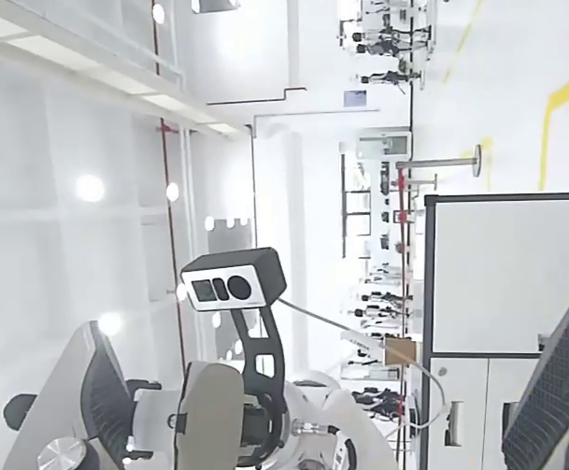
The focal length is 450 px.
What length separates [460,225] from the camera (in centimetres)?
94.7

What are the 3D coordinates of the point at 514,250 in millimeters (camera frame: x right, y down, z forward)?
(483, 46, 924)

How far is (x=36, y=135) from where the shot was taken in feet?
16.22

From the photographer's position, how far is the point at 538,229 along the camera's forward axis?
35.94 inches

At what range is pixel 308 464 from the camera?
1.254 feet

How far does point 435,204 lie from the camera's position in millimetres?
956

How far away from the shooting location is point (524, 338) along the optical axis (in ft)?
3.05

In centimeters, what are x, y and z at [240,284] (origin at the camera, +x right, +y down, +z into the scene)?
(-3.1, 4.0, 31.3)

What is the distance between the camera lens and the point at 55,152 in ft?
16.83

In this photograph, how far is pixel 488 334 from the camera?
0.94 metres

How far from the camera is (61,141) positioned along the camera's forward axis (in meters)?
5.18
